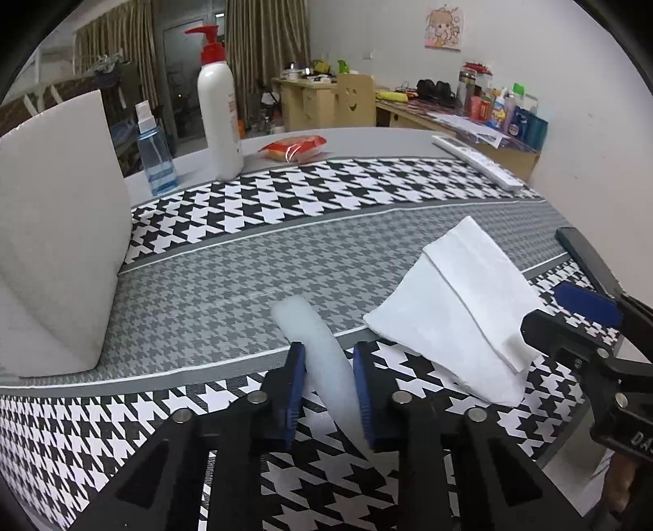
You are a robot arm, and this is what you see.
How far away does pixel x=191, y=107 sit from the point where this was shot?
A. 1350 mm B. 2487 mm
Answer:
B
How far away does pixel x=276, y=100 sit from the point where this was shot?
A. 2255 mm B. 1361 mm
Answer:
A
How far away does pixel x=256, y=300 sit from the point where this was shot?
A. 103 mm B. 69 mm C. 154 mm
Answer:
C
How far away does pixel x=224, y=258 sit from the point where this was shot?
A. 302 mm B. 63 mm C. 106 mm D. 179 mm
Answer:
D
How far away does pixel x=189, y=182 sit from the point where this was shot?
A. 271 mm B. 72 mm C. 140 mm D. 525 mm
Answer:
A
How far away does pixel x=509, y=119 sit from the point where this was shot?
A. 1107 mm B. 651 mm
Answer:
B
